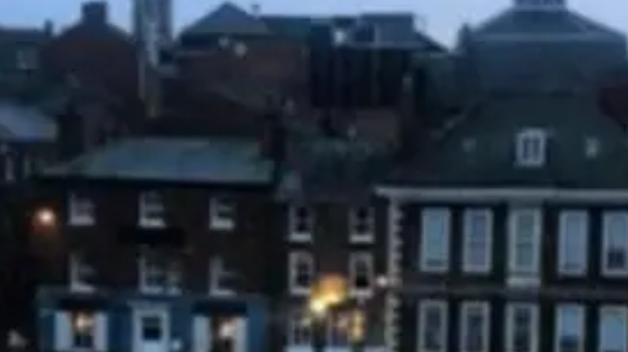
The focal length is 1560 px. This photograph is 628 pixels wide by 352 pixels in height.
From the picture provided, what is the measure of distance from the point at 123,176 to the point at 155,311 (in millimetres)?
4510

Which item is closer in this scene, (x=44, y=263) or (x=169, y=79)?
(x=44, y=263)

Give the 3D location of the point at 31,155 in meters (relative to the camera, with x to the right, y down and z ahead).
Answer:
(-11.37, -0.82, 63.47)

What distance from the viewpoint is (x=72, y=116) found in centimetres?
5477

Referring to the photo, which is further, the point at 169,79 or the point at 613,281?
the point at 169,79

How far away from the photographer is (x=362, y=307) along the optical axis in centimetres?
4872

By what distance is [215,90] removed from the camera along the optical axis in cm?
6190

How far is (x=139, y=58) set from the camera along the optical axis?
78999 millimetres

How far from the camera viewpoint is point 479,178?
45.8 m

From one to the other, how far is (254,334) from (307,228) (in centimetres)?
375

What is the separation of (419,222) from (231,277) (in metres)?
7.25

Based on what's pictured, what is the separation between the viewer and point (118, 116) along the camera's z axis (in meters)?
68.4

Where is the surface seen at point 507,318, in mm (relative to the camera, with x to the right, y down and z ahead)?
(5672, 4186, 45561)

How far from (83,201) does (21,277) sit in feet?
29.1

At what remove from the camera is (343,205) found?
163ft

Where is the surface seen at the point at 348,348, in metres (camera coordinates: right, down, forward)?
(1.05, 5.27, 47.61)

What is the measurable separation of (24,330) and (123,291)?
5.84 m

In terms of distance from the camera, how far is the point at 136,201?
1989 inches

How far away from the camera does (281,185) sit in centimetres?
5005

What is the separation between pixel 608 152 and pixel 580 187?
150 centimetres

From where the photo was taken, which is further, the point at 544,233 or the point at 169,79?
the point at 169,79
